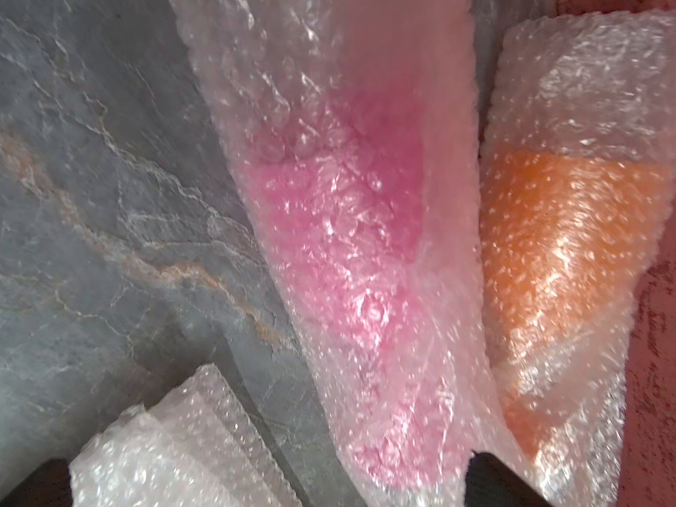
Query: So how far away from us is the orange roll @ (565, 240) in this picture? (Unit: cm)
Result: 22.7 centimetres
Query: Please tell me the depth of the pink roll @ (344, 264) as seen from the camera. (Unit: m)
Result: 0.145 metres
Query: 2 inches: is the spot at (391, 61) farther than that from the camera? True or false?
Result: true
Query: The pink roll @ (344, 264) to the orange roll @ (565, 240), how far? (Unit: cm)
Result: 13.8 centimetres
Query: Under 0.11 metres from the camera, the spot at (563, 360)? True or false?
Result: false
